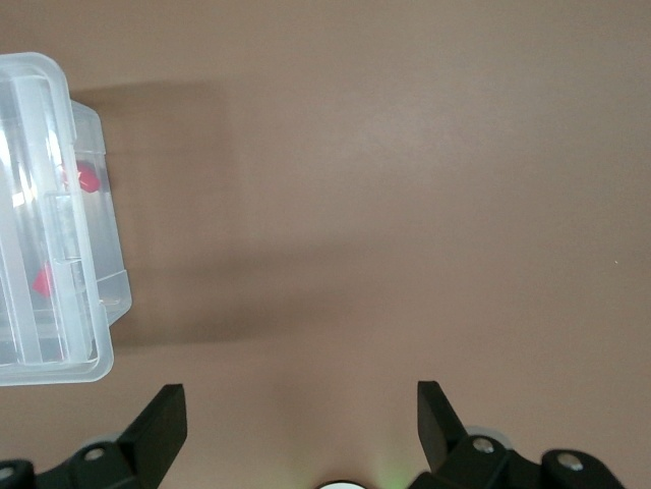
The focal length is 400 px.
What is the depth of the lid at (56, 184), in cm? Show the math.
Real span ≈ 38.5 cm
Edges: (56, 64), (56, 382)
Span in pixels = 382 - 64 = 318 px
Depth = focal length * real span / span in pixels = 400 * 38.5 / 318 = 48.4 cm
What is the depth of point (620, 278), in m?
0.61
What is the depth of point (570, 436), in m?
0.66
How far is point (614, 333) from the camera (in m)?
0.63
